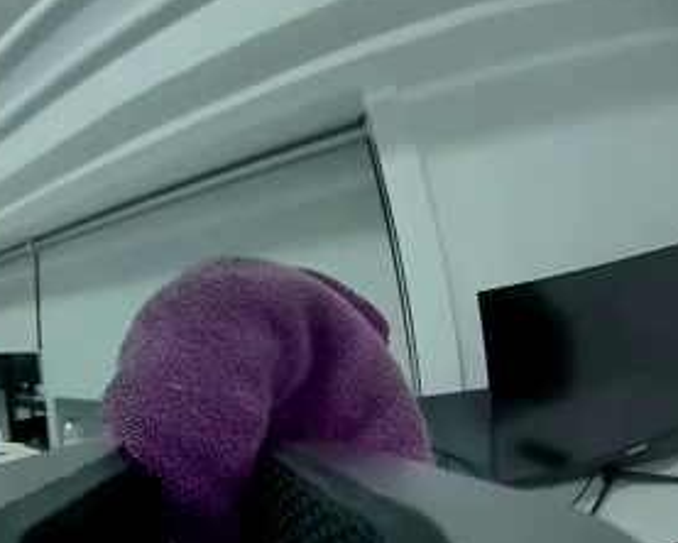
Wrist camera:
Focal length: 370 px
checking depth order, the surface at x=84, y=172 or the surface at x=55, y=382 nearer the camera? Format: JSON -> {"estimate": "surface at x=84, y=172"}
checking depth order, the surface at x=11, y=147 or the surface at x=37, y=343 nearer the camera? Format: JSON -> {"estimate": "surface at x=11, y=147"}
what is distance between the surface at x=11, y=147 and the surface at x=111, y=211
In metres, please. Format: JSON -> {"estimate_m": 0.59}
